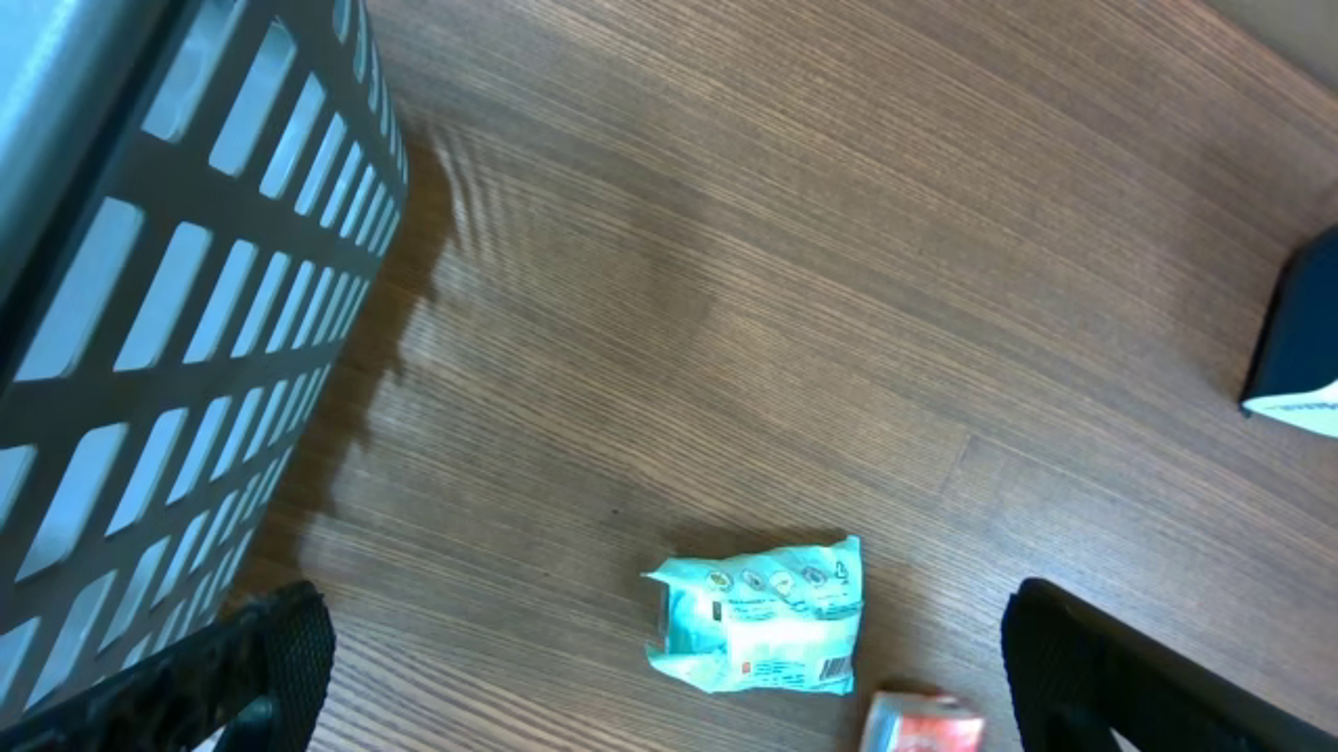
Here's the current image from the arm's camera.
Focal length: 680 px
What would the green packet measure tip to tip? 98 millimeters.
Depth to the green packet, please. 315 millimeters.
Ignore everything else; how wide is the green packet? 61 millimeters.
